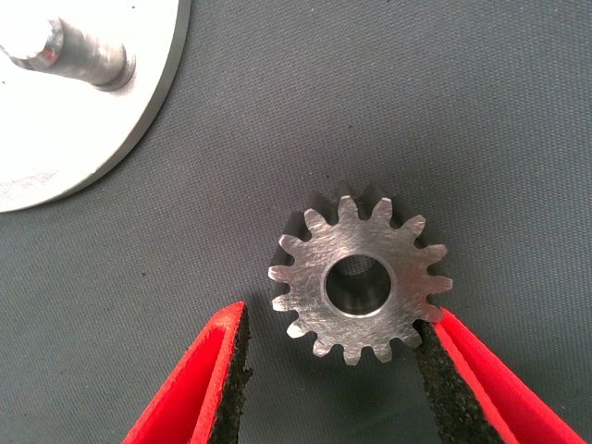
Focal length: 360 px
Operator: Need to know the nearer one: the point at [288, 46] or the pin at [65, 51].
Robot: The pin at [65, 51]
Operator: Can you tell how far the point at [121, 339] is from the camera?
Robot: Roughly 4.7 inches
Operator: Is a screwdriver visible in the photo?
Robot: No, there is no screwdriver visible in the photo.
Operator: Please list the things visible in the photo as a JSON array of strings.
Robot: ["metal gear", "round metal plate", "metal pin", "red and black gripper fingers", "dark grey surface"]
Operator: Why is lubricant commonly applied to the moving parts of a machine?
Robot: Lubricant reduces friction and wear between the moving parts.
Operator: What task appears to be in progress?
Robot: Picking up a gear, likely for assembly.
